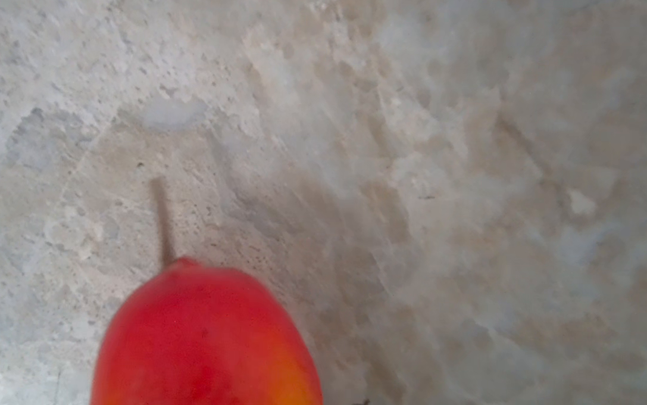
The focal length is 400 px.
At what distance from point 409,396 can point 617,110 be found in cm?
9.1

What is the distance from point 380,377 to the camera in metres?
0.11

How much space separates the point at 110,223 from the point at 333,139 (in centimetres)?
6.1

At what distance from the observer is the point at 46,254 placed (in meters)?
0.09

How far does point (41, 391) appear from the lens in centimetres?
9.3

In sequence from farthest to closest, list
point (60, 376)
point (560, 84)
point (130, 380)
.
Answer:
point (560, 84) > point (60, 376) > point (130, 380)

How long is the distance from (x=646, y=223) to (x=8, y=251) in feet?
0.55

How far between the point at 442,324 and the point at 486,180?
0.04 m

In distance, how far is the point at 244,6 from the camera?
0.10 metres

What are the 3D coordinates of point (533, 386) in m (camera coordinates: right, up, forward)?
(0.053, -0.045, 0.118)

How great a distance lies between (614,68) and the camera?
0.400 feet

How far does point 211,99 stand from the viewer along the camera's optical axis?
100 millimetres

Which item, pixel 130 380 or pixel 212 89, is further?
pixel 212 89

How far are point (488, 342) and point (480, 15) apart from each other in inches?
3.20

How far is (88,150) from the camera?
0.309 feet

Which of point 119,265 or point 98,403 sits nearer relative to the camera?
point 98,403

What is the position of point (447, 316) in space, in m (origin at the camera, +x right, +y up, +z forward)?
(0.031, -0.028, 0.113)

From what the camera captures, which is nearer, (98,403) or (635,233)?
(98,403)

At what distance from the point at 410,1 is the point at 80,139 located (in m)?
0.09

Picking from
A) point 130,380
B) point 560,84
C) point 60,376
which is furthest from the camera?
point 560,84

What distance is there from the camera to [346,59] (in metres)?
0.11

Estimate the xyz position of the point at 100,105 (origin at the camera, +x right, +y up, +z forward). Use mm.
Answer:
(-58, 24, 95)

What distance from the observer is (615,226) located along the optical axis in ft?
0.40
